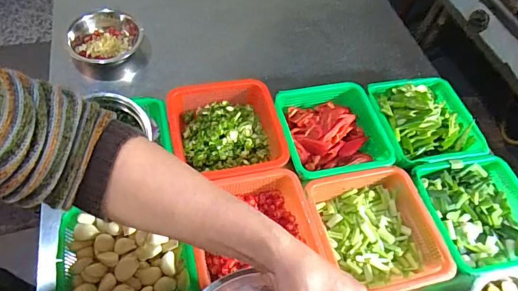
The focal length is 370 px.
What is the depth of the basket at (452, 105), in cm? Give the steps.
Endpoints: (366, 86), (489, 152)
Physical size: about 25.0 cm
Size in pixels = sqrt((489 - 366)^2 + (152 - 86)^2) = 140 px
Depth = focal length * physical size / size in pixels = 370 * 25.0 / 140 = 66.1 cm
